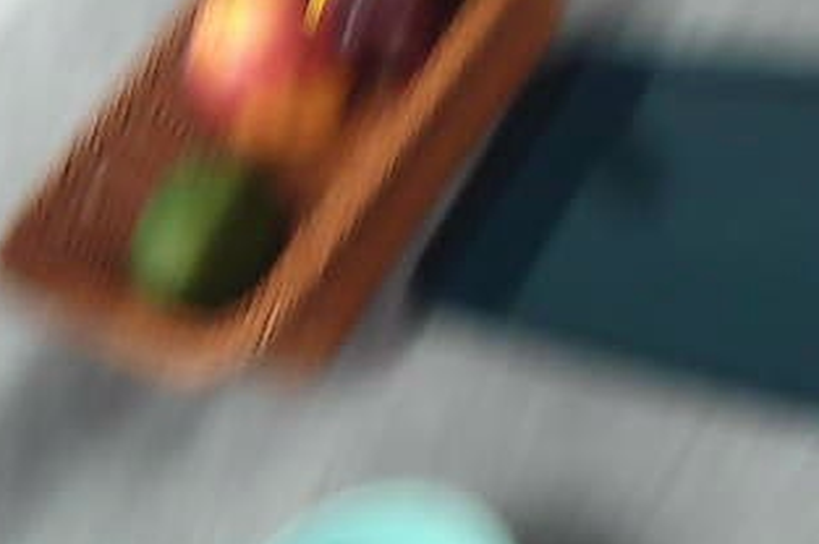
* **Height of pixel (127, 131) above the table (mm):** 50
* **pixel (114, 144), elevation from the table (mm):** 51
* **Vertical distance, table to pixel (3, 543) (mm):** 0
